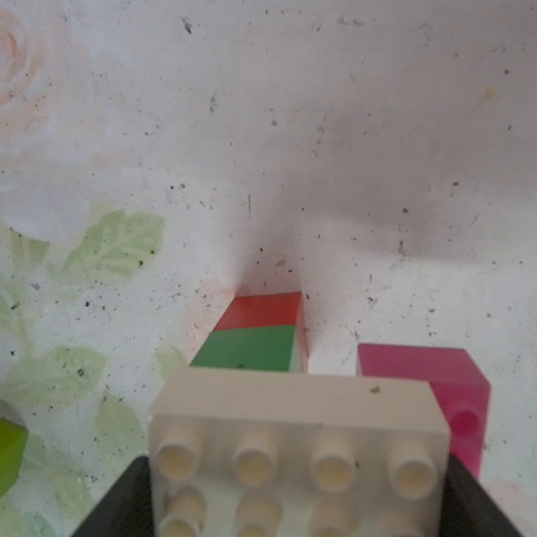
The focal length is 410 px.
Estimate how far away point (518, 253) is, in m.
0.18
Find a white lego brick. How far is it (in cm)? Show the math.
Location: (298, 464)
Opposite edges: (149, 458), (444, 476)
Size in the image = √((444 - 149)² + (476 - 458)²) = 296 px
True size ≈ 5.8 cm
Distance = focal length · true size / size in the image = 410 · 5.8 / 296 = 8.0 cm
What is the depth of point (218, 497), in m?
0.08
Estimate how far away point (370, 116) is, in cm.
17.2
